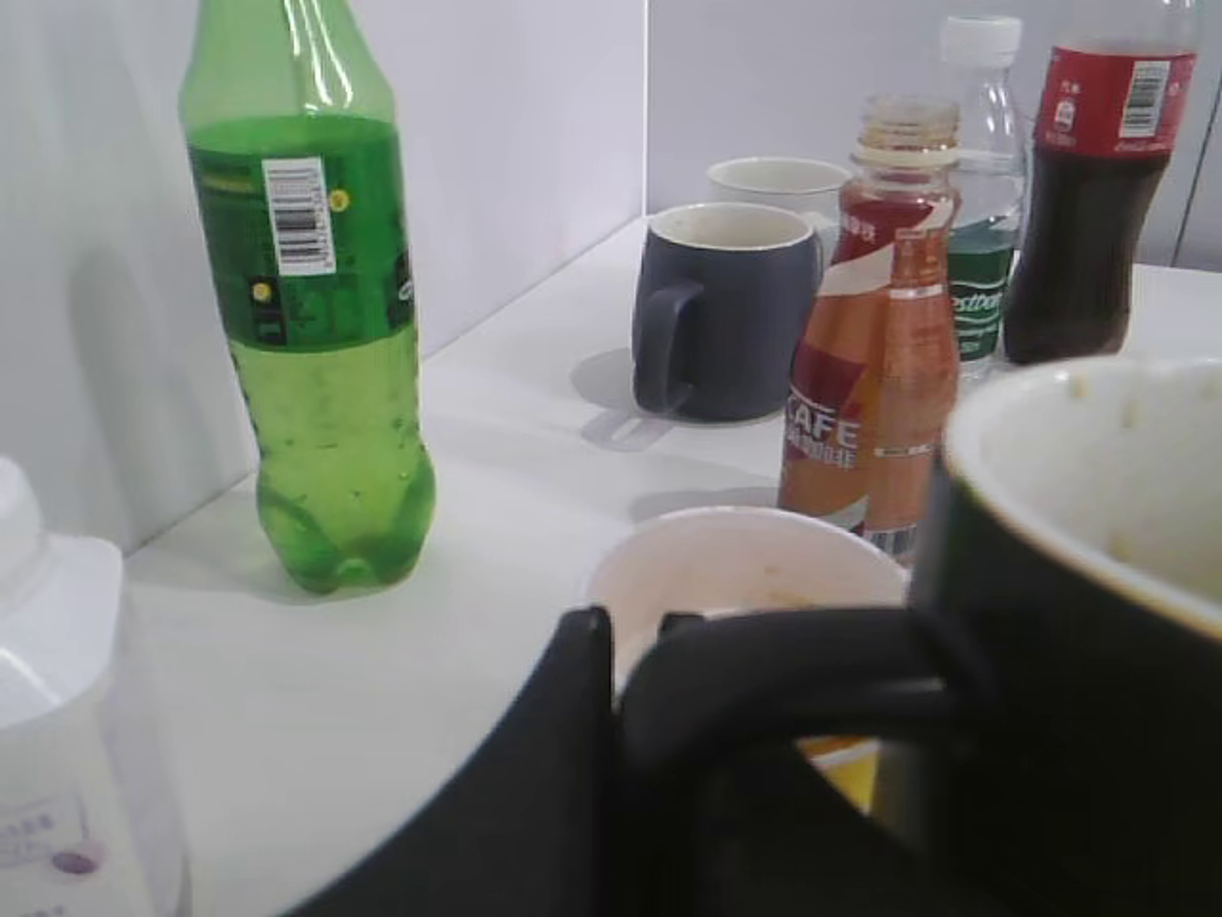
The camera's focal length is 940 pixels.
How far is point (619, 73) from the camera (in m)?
0.699
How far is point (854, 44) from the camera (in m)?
0.689
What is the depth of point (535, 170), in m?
0.597
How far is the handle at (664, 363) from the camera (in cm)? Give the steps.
Physical span: about 5.5 cm
Edges: (660, 413), (672, 288)
Span in pixels = sqrt((672 - 660)^2 + (413 - 288)^2) = 126 px
Depth = focal length * physical span / span in pixels = 940 * 5.5 / 126 = 41.0 cm
